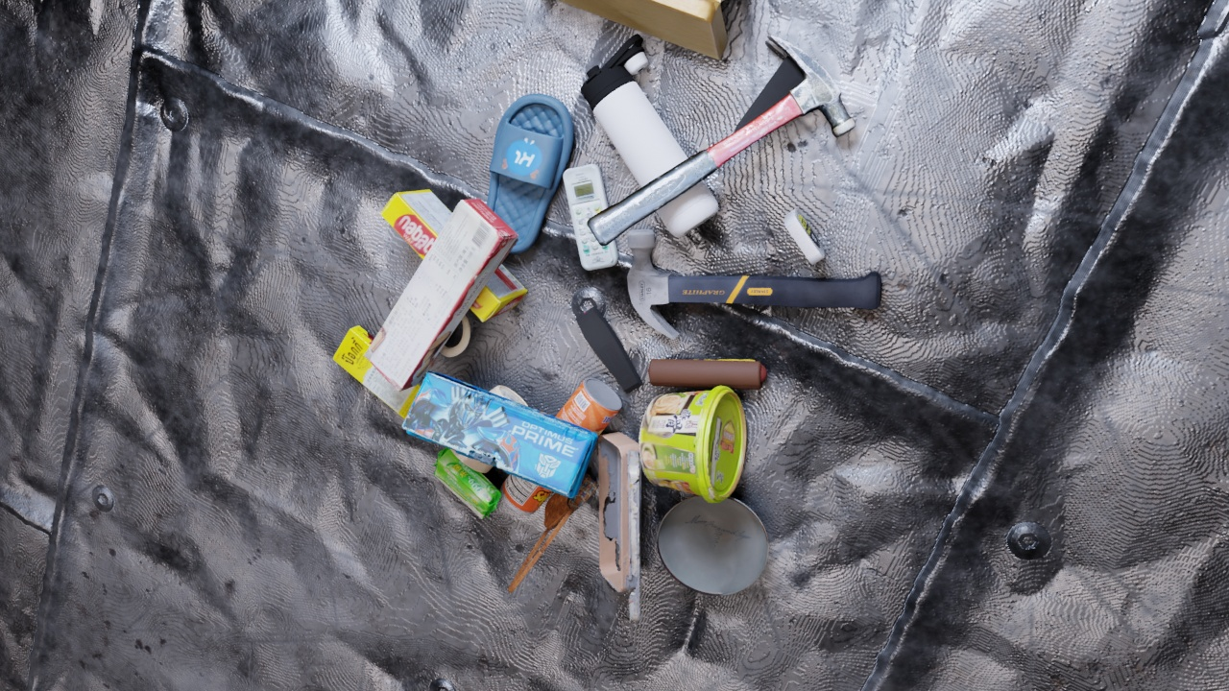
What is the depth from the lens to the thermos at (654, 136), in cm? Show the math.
Opposite edges: (608, 58), (687, 232)
Actual span across the view ~ 23.3 cm
Span in pixels = sqrt((687 - 608)**2 + (232 - 58)**2) = 191 px
Focal length ~ 880 px
Depth = focal length * actual span / span in pixels = 880 * 23.3 / 191 = 107.4 cm
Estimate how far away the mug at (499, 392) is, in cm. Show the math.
Opposite edges: (512, 389), (470, 468)
Actual span across the view ~ 12.5 cm
Span in pixels = sqrt((512 - 470)**2 + (468 - 389)**2) = 89 px
Depth = focal length * actual span / span in pixels = 880 * 12.5 / 89 = 123.6 cm
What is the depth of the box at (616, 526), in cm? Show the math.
Opposite edges: (625, 435), (629, 617)
Actual span across the view ~ 24.1 cm
Span in pixels = sqrt((629 - 625)**2 + (617 - 435)**2) = 182 px
Depth = focal length * actual span / span in pixels = 880 * 24.1 / 182 = 116.5 cm
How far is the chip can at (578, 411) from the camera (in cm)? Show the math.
Opposite edges: (609, 386), (512, 504)
Actual span across the view ~ 21.1 cm
Span in pixels = sqrt((609 - 512)**2 + (504 - 386)**2) = 153 px
Depth = focal length * actual span / span in pixels = 880 * 21.1 / 153 = 121.4 cm
